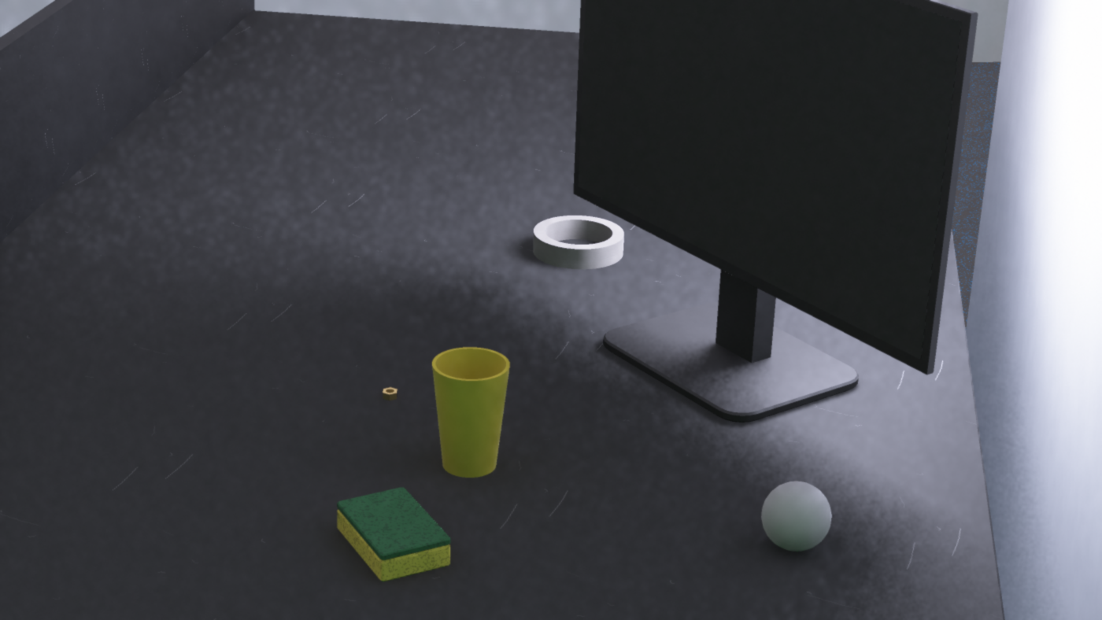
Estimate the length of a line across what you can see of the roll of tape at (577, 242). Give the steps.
Actual size ≈ 9.8 cm
Edge pixels: (534, 242), (623, 242)
Size in the image = 623 - 534 = 89 px
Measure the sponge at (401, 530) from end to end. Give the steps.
Actual size ≈ 7.0 cm
Edge pixels: (351, 543), (436, 522)
Size in the image = sqrt((436 - 351)^2 + (543 - 522)^2) = 88 px
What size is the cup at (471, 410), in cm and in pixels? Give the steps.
Actual size ≈ 11.3 cm
Edge pixels: (471, 347), (471, 477)
Size in the image = 477 - 347 = 130 px
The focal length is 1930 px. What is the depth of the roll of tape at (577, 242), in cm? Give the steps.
Distance from the camera = focal length * actual size / size in the image = 1930 * 9.8 / 89 = 212.5 cm
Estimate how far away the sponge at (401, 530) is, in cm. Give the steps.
Distance from the camera = focal length * actual size / size in the image = 1930 * 7.0 / 88 = 153.5 cm
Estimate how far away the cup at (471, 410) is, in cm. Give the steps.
Distance from the camera = focal length * actual size / size in the image = 1930 * 11.3 / 130 = 167.8 cm
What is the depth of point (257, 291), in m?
2.026
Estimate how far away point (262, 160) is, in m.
2.398
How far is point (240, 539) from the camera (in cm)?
156.8
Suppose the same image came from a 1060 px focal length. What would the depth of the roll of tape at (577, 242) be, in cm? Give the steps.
Distance from the camera = focal length * actual size / size in the image = 1060 * 9.8 / 89 = 116.7 cm
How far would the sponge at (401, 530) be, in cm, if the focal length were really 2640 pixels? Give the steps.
Distance from the camera = focal length * actual size / size in the image = 2640 * 7.0 / 88 = 210.0 cm
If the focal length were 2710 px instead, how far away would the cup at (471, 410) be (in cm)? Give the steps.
Distance from the camera = focal length * actual size / size in the image = 2710 * 11.3 / 130 = 235.6 cm
